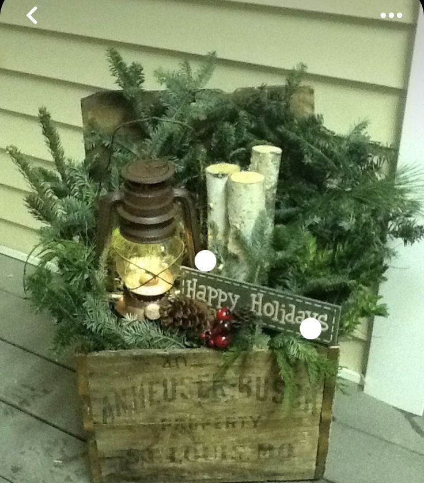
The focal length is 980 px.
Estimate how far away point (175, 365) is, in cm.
166.7
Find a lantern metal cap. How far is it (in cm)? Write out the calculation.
Location: (148, 171)
Edge pixels: (122, 173), (174, 169)
Size in the image = √((174 - 122)² + (173 - 169)²) = 52 px
Actual size ≈ 8.8 cm
Depth = focal length × actual size / size in the image = 980 × 8.8 / 52 = 165.8 cm
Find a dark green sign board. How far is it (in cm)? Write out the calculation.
Location: (262, 303)
Edge pixels: (180, 278), (338, 325)
Size in the image = √((338 - 180)² + (325 - 278)²) = 165 px
Actual size ≈ 27.3 cm
Depth = focal length × actual size / size in the image = 980 × 27.3 / 165 = 162.1 cm
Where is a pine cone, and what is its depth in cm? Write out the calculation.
Location: (186, 314)
Edge pixels: (159, 308), (214, 319)
Size in the image = √((214 - 159)² + (319 - 308)²) = 56 px
Actual size ≈ 9.4 cm
Depth = focal length × actual size / size in the image = 980 × 9.4 / 56 = 164.5 cm
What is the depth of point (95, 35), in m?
2.09
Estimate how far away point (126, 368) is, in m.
1.68
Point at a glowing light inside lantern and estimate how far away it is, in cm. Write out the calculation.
Location: (147, 264)
Edge pixels: (115, 258), (180, 269)
Size in the image = √((180 - 115)² + (269 - 258)²) = 66 px
Actual size ≈ 11.7 cm
Depth = focal length × actual size / size in the image = 980 × 11.7 / 66 = 173.7 cm
